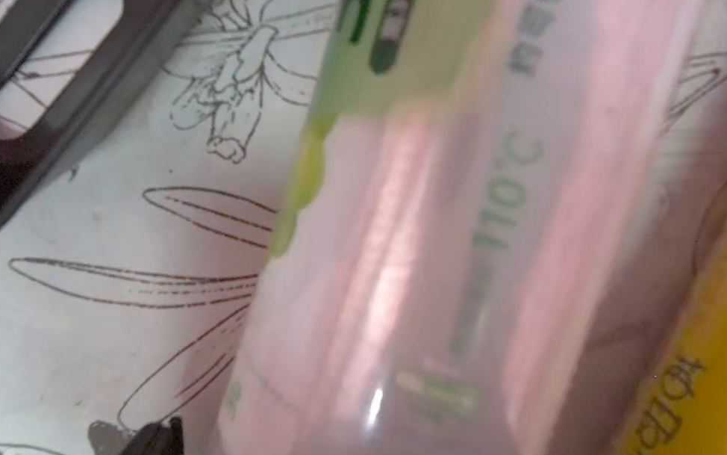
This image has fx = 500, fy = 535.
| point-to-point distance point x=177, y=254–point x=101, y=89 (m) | 0.033 |
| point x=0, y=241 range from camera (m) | 0.095 |
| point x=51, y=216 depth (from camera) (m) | 0.095 |
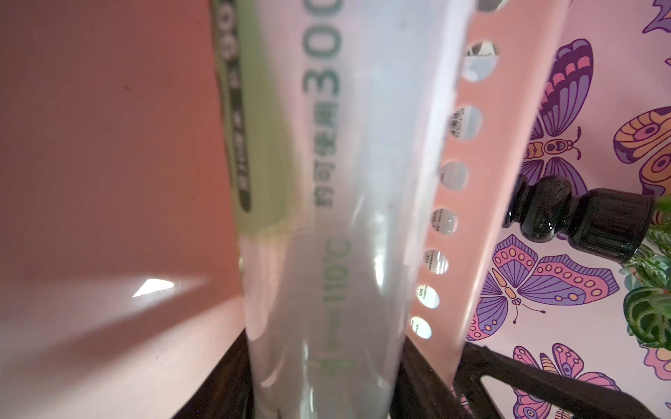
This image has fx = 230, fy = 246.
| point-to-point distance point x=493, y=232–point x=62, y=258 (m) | 0.137 |
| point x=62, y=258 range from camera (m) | 0.065 |
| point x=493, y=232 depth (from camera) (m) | 0.087 |
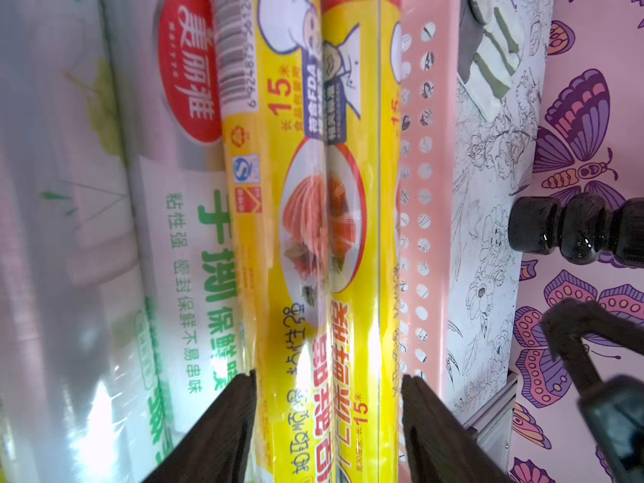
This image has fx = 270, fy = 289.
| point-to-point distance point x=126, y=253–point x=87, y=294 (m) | 0.016 |
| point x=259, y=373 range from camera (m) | 0.100 |
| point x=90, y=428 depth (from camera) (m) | 0.100 |
